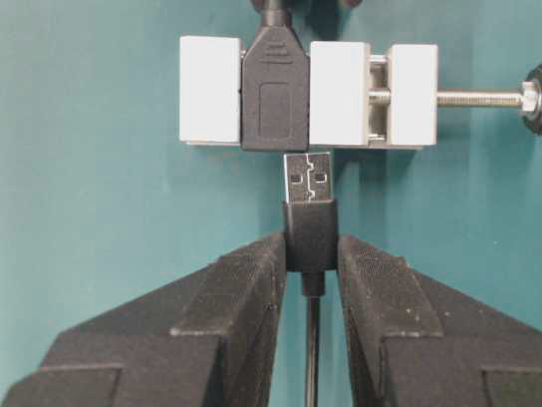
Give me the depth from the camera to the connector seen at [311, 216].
5.8 in
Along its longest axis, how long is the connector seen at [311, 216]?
1.3 in
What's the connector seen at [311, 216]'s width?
0.5 in
